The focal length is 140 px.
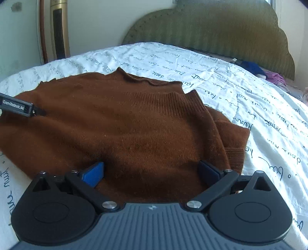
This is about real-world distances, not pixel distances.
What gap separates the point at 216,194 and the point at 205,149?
0.312ft

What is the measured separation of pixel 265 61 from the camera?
3.425 ft

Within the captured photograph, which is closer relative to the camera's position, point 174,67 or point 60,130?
point 60,130

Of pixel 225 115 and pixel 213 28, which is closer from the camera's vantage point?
pixel 225 115

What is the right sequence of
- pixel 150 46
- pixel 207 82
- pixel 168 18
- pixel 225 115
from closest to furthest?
pixel 225 115 → pixel 207 82 → pixel 150 46 → pixel 168 18

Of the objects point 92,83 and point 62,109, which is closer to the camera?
point 62,109

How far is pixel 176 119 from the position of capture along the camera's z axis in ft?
0.654

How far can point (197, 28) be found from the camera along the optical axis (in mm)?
896

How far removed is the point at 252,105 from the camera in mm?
278

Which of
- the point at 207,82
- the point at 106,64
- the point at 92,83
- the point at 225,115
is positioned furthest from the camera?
the point at 106,64

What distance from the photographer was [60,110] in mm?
193

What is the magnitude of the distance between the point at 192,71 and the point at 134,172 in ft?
1.254

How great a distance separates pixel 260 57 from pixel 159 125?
156.9cm

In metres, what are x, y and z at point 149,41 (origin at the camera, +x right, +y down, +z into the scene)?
(-0.021, -0.672, 0.960)

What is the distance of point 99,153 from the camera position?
140mm

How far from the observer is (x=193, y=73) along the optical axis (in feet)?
1.270

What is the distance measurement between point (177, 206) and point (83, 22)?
4.239 feet

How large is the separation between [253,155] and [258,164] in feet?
0.054

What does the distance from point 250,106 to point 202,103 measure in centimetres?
16.3

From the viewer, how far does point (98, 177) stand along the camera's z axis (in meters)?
0.110

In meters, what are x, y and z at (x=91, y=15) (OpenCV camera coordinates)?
(-0.471, -0.893, 0.790)

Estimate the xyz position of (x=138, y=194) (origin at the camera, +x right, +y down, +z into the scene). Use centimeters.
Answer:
(-1.2, 5.8, 11.9)

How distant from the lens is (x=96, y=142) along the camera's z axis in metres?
0.149
